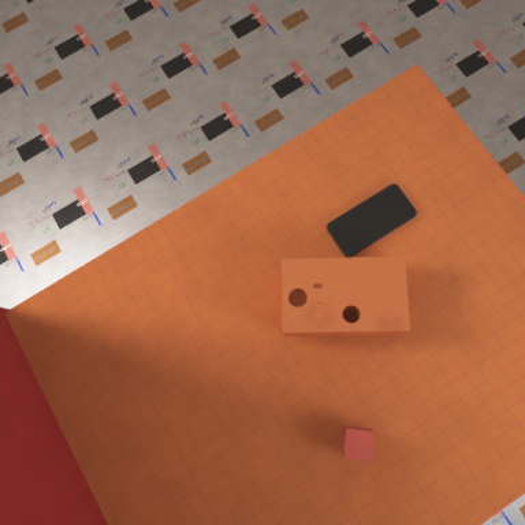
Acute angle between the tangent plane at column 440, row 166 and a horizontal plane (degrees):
0°
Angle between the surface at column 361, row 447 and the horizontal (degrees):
0°
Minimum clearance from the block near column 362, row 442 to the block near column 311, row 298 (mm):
145 millimetres
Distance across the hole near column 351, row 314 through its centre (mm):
28 millimetres
